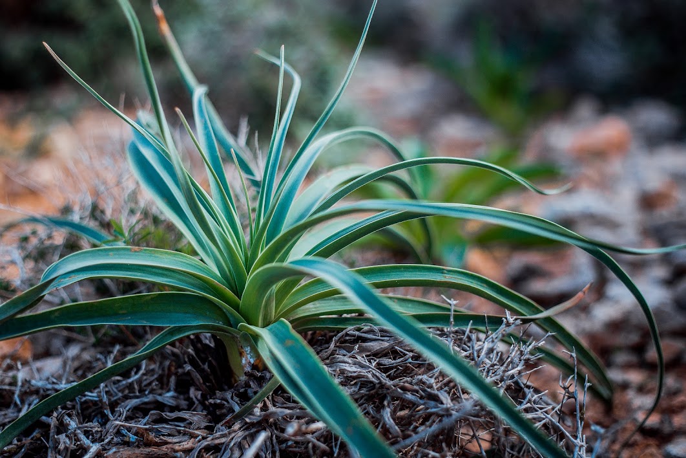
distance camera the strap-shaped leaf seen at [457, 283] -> 45.3 cm
